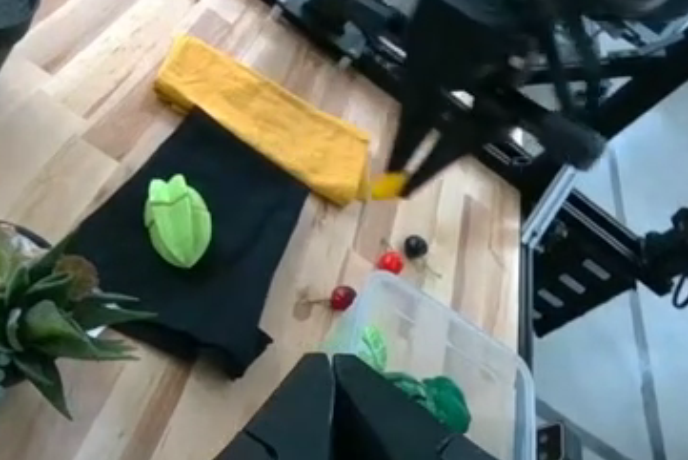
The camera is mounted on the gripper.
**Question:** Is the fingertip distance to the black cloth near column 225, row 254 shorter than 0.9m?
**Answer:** yes

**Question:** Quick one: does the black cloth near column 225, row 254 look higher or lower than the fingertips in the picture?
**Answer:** higher

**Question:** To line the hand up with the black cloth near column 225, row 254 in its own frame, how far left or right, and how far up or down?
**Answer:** 0.060m left, 0.102m down

